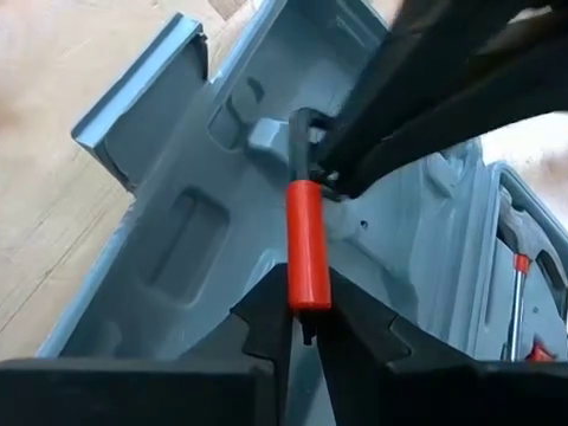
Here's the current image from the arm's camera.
Q1. In this picture, how far from the camera is pixel (163, 134) in metres? Digits only.
A1. 0.106

Q2. What's the camera's distance to pixel (533, 114) in metres? Digits only.
A2. 0.100

Q3. distance camera pixel (127, 170)
(Unit: metres) Digits only.
A3. 0.099

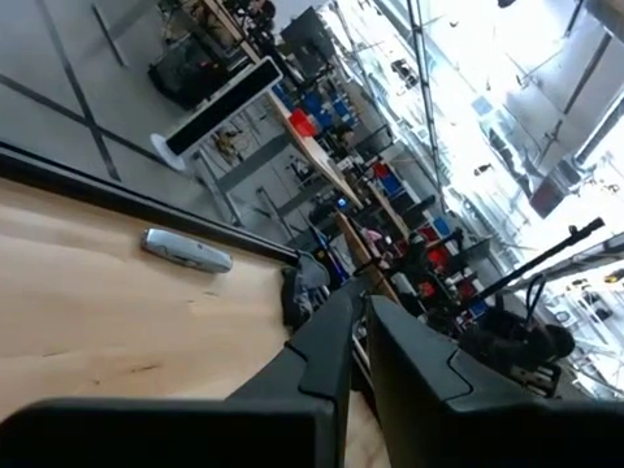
Q4. In this picture, how far from the camera is pixel (233, 148) in metres? Digits only.
A4. 3.198

Q5. What's the camera's distance to pixel (96, 289) in metres? Digits only.
A5. 0.330

Q6. distance camera pixel (194, 64)
(Unit: metres) Digits only.
A6. 2.850

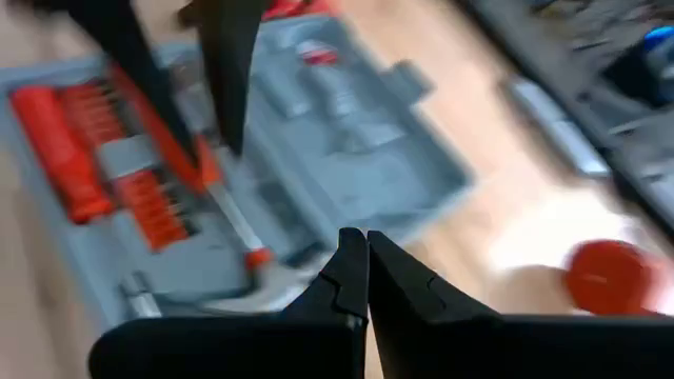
Q7. In this picture, how far from the camera is pixel (123, 177) in metres? Digits only.
A7. 0.189

Q8. What's the camera's distance to pixel (493, 37) in metres? Digits only.
A8. 0.437

Q9. distance camera pixel (359, 113)
(Unit: metres) Digits only.
A9. 0.281

